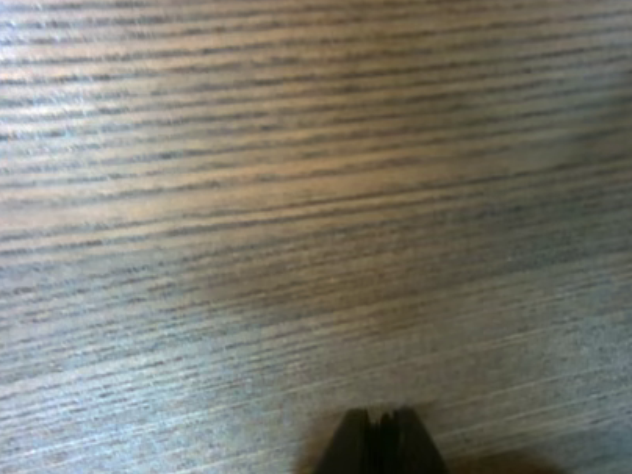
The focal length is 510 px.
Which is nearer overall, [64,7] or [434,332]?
[64,7]

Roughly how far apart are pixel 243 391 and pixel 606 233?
0.091 metres

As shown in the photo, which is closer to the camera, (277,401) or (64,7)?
(64,7)

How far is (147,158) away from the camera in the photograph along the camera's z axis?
9.9 cm

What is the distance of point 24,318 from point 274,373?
0.050 metres

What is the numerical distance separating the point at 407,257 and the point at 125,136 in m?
0.060

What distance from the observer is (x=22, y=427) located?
0.114 metres

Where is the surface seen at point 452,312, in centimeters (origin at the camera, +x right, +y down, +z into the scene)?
(3.2, 1.7, 11.4)

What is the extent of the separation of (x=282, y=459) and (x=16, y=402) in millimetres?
58

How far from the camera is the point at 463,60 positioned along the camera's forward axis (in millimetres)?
98

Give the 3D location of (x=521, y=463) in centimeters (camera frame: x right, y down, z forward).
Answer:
(5.6, 6.2, 12.9)

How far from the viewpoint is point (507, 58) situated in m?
0.098

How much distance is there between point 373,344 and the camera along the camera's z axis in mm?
115

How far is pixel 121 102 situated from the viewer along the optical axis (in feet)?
0.316

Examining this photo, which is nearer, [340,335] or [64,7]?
[64,7]

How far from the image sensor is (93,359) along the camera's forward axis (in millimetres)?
110

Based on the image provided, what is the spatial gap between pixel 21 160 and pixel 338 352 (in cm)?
7.2

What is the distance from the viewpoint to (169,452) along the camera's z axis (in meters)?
0.119

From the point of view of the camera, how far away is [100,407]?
114 millimetres

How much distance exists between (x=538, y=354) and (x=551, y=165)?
4.7 centimetres

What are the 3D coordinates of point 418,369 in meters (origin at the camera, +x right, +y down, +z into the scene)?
(0.024, 0.032, 0.118)
